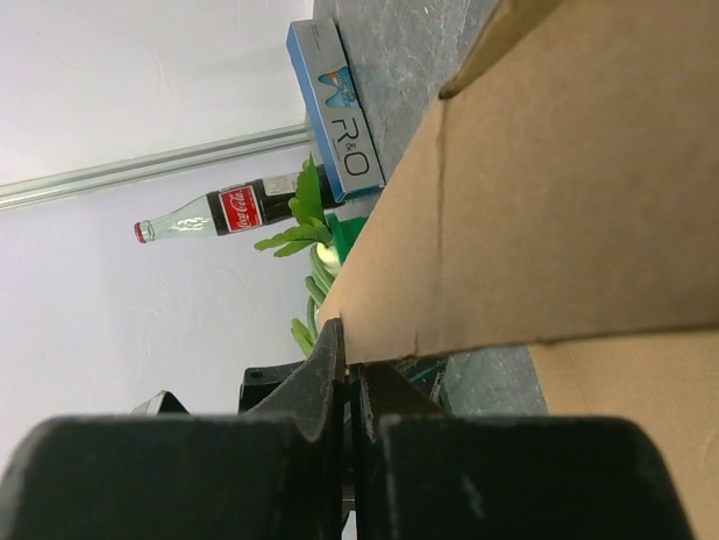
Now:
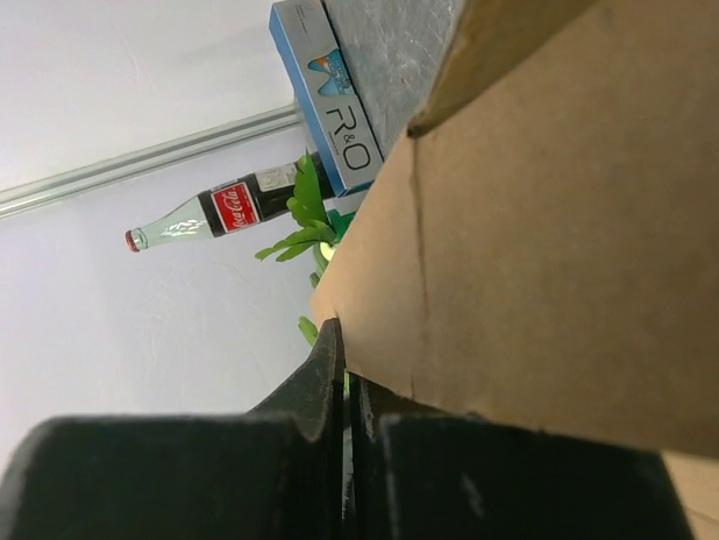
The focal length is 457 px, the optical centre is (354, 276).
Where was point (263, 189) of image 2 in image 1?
[268, 193]
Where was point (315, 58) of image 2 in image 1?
[326, 73]
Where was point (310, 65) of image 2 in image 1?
[320, 79]
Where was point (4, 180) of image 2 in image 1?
[24, 171]
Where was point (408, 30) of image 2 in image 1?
[407, 47]
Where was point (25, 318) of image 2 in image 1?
[27, 303]
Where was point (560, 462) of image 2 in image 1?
on the gripper
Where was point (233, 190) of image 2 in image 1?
[240, 192]
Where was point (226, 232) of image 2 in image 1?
[229, 231]
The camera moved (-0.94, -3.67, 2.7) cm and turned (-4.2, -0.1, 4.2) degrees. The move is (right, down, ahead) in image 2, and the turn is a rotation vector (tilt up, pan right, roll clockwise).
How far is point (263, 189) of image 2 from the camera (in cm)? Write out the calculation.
In image 1: (268, 193)
Lens distortion: small
With the camera's turn undone = (268, 193) rotated by (4.2, 0.1, -4.2) degrees = (260, 165)
Parallax in y = 165 − 189 = -24 px
Pixels from centre = 165 − 276 = -111 px
Depth = (focal length × move down − pixels from centre × move ahead) / parallax = (457 × (-3.67) − (-111) × 2.7) / (-24) = (-1677.19 − (-299.7)) / (-24) = -1377.49 / (-24) = 57.4 cm
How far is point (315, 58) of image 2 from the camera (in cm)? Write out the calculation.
In image 1: (326, 73)
Lens distortion: small
With the camera's turn undone = (326, 73) rotated by (4.2, 0.1, -4.2) degrees = (309, 34)
Parallax in y = 34 − 58 = -24 px
Pixels from centre = 34 − 276 = -242 px
Depth = (focal length × move down − pixels from centre × move ahead) / parallax = (457 × (-3.67) − (-242) × 2.7) / (-24) = (-1677.19 − (-653.4)) / (-24) = -1023.79 / (-24) = 42.7 cm
